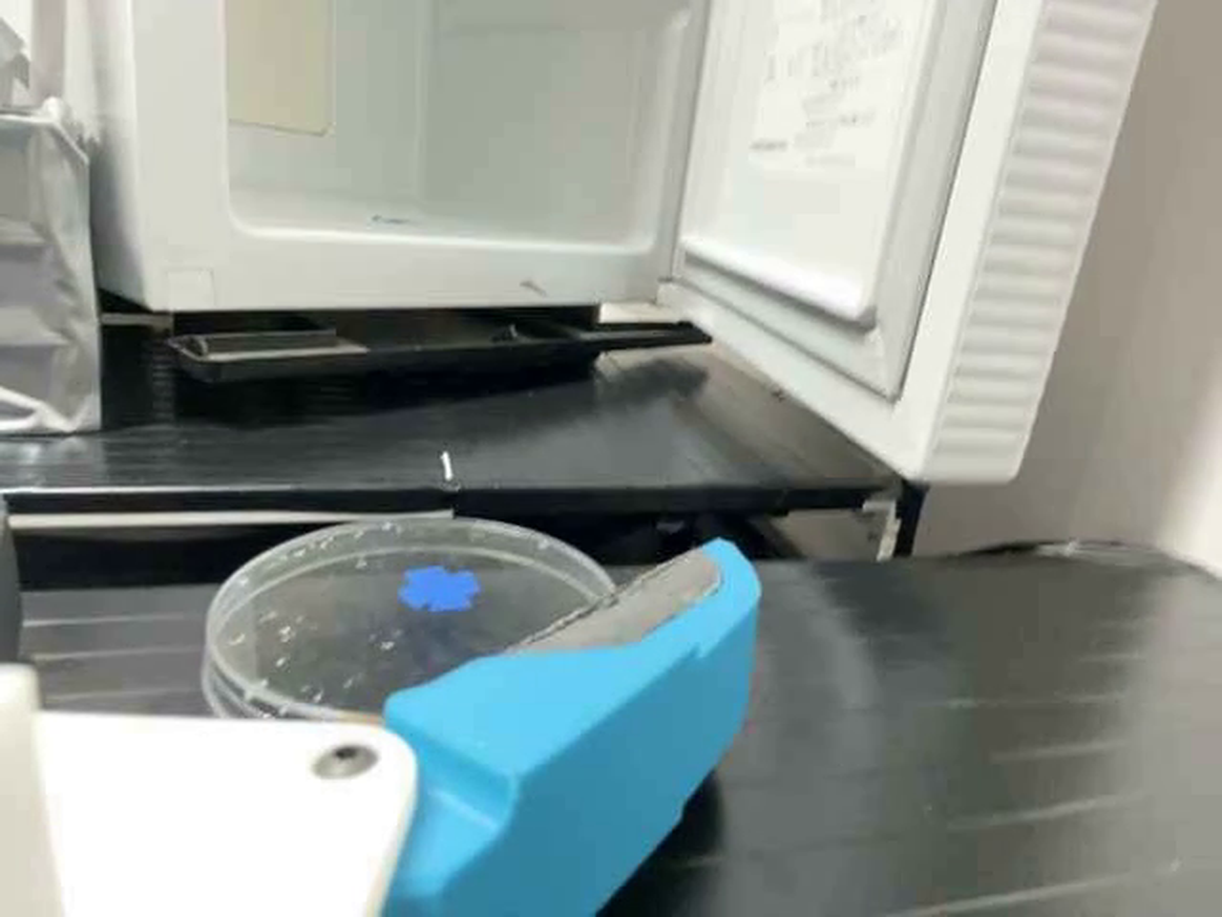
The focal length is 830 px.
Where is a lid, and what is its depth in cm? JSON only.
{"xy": [354, 612], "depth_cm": 19.5}
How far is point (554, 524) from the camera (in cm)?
33.2
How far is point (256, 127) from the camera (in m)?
0.607
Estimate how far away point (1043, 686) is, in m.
0.208
